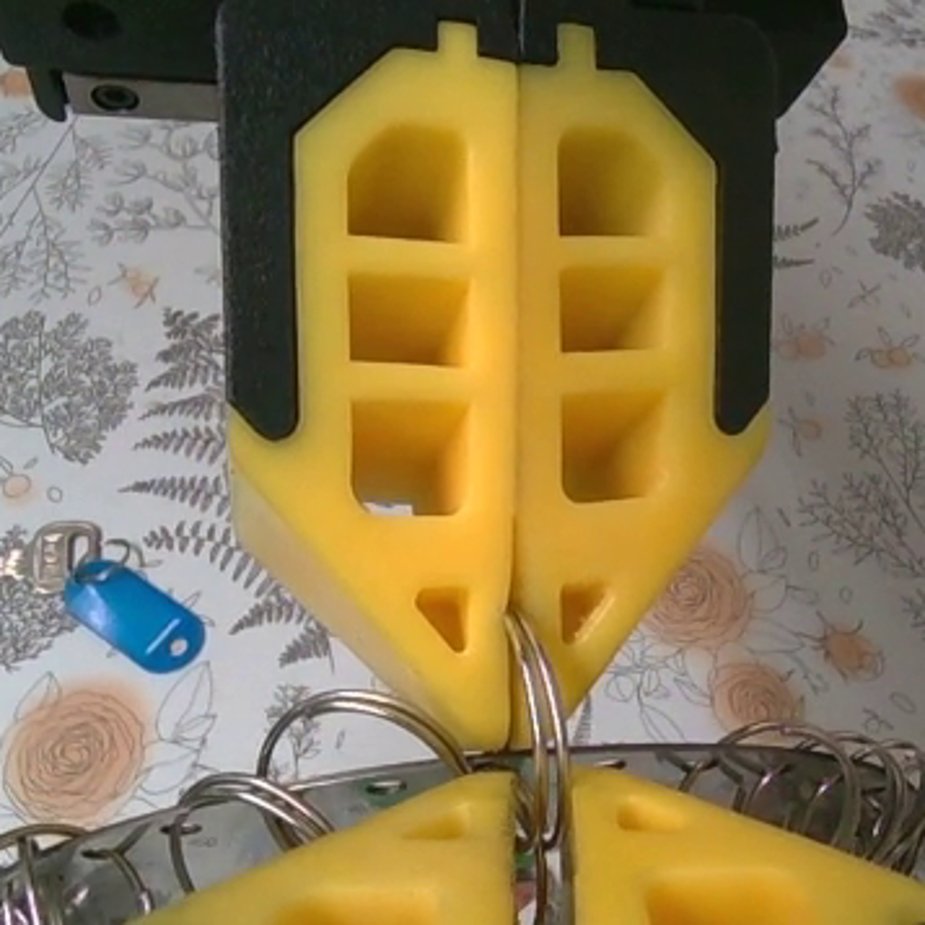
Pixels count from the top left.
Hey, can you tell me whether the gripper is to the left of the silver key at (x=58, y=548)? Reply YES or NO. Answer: NO.
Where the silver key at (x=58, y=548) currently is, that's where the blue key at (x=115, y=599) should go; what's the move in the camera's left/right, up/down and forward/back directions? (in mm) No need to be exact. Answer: left: 24, up: 15 and forward: 13
